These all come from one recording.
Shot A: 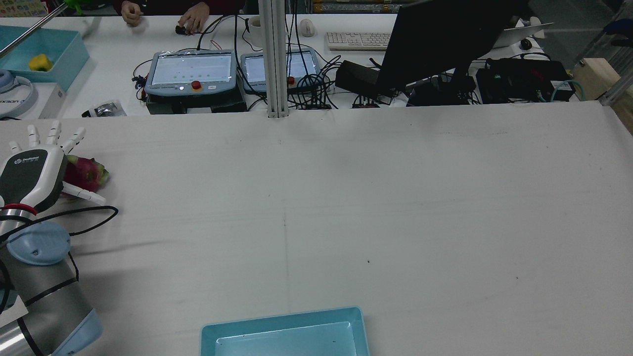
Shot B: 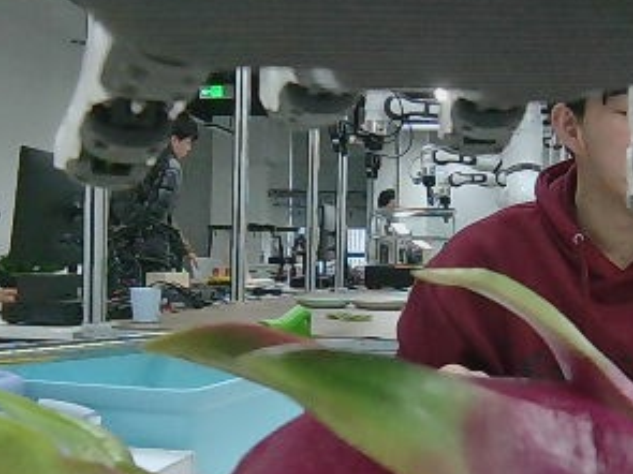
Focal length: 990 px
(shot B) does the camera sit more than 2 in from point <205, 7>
yes
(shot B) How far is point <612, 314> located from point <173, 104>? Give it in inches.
Close to 42.5 in.
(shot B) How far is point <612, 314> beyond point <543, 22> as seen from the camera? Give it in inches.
Point <612, 314> sits 42.5 in further back.
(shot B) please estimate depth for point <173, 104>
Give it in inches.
Around 6.4 in.
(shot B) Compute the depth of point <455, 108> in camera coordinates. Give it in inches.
Depth: 6.5 in.
